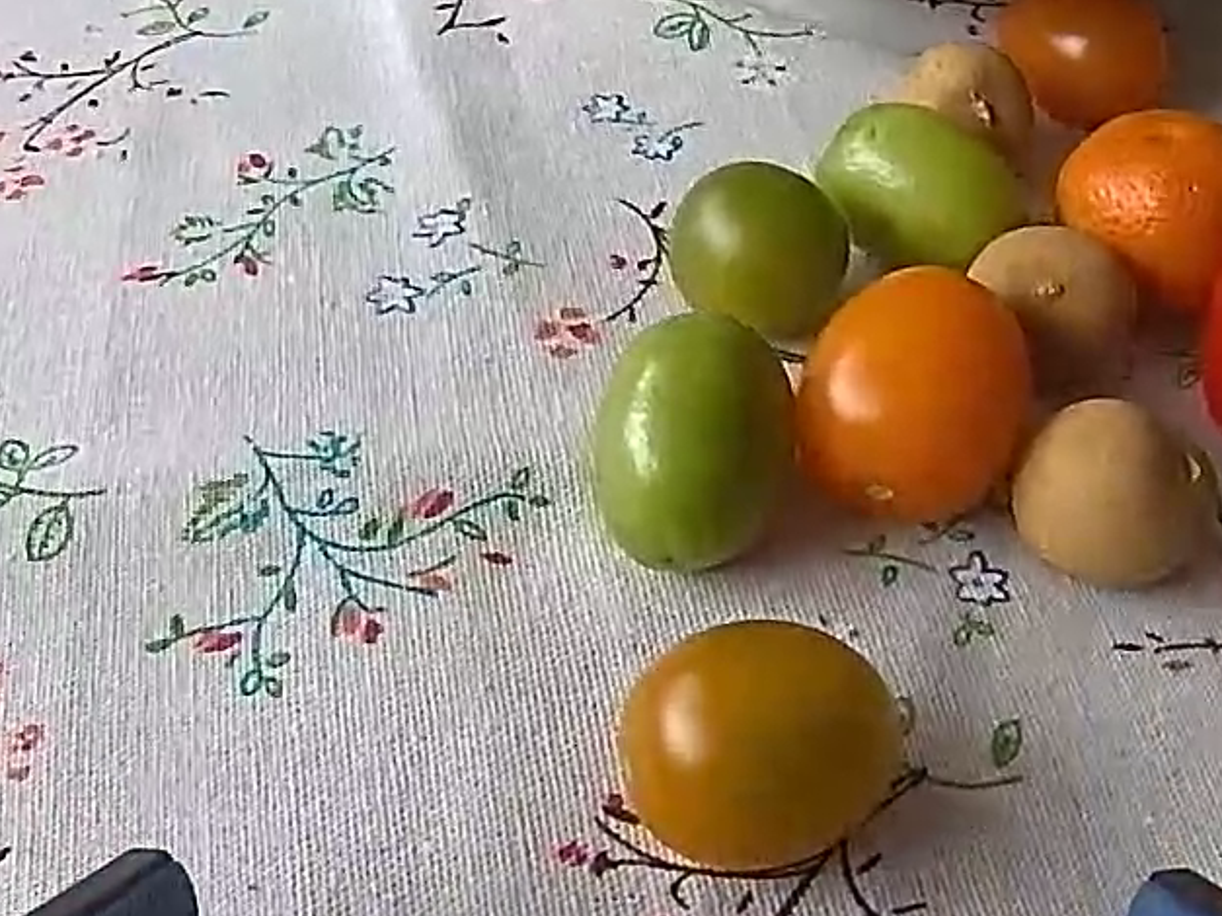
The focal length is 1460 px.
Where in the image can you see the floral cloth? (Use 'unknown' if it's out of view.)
(123, 299)
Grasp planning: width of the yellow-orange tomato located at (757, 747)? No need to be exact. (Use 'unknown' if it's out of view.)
3 cm.
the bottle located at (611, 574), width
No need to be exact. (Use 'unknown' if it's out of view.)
unknown
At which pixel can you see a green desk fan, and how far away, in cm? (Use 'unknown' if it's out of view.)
unknown
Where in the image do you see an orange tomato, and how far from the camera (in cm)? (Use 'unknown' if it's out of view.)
(913, 396), 18 cm
